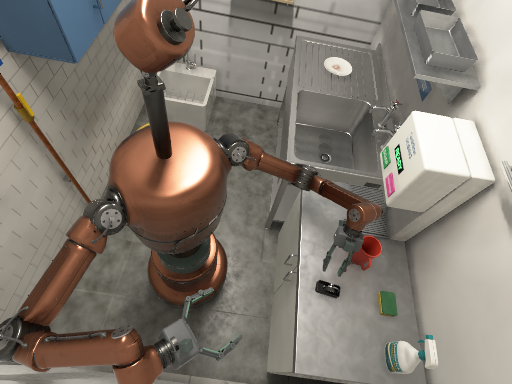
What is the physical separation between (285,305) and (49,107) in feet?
5.309

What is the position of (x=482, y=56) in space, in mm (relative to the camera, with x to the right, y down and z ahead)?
(877, -525, 1153)

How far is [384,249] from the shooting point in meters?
1.417

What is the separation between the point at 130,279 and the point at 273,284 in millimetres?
992

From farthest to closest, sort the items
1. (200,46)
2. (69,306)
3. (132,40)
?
1. (200,46)
2. (69,306)
3. (132,40)

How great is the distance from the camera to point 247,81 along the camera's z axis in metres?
2.854

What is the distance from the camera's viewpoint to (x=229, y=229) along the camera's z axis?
2.317 meters

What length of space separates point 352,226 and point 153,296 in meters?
1.514

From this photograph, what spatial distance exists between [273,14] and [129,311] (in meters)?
2.380

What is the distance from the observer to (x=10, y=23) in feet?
3.733

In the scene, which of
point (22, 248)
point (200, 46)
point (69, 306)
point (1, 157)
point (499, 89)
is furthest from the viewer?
point (200, 46)

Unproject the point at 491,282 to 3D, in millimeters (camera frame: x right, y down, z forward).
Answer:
(749, 288, 948)

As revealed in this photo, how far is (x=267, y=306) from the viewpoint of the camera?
6.760 ft

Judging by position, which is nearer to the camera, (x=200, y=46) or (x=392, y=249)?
(x=392, y=249)

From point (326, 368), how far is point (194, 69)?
2.551 m

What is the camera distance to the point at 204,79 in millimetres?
2719

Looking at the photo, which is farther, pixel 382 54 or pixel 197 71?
pixel 197 71

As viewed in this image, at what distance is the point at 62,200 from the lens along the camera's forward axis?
182.0 cm

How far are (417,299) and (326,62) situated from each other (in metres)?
1.586

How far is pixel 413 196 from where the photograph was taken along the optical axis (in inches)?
43.88

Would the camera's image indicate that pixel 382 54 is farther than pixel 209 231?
Yes

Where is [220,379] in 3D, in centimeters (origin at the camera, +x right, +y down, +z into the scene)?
(-21.6, 113.9, 180.8)

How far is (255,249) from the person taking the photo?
7.418ft
